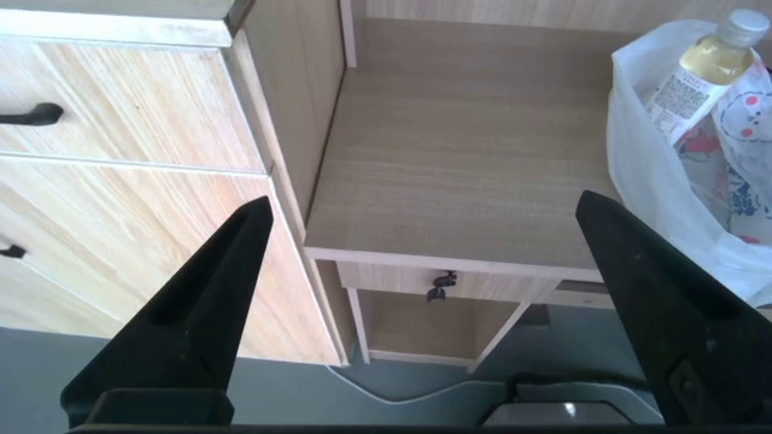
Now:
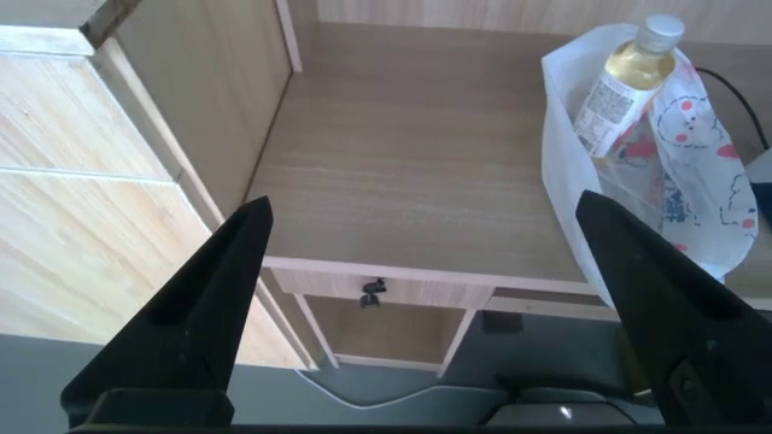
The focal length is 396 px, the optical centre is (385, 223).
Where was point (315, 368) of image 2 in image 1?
[347, 364]
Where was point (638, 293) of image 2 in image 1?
on the gripper
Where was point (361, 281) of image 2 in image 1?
[430, 274]
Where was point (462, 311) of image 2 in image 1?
[515, 305]
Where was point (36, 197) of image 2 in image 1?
[119, 190]
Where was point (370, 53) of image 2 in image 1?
[422, 49]
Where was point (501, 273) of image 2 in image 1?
[571, 265]
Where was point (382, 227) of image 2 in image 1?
[455, 221]
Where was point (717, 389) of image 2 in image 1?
on the gripper
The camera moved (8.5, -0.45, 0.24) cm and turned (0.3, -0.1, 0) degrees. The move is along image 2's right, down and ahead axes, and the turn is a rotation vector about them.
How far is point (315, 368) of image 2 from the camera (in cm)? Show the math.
In image 1: (347, 364)
Lens distortion: small
Corrected for the turn = (347, 364) rotated by (-0.3, 0.1, 0) degrees = (348, 366)
Disparity in x = 348 - 315 = 33 px
Pixels from centre = 348 - 385 = -37 px
Depth = (focal length * move right - pixels from centre * move ahead) / disparity = (396 * 8.5 - (-37) * 0.24) / 33 = (3366 - (-8.88)) / 33 = 3374.88 / 33 = 102.3 cm
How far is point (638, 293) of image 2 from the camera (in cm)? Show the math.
In image 1: it moves with the camera, so can't triangulate
Estimated depth ~ 10.1 cm
